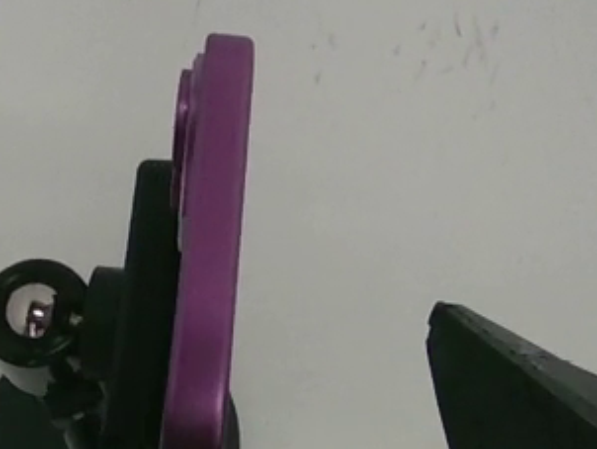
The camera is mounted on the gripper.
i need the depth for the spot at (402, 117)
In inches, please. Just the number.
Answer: 16.4
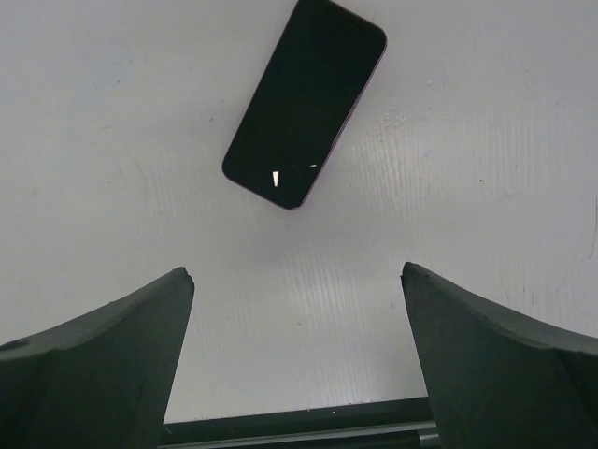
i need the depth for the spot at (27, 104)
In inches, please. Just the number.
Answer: 11.2
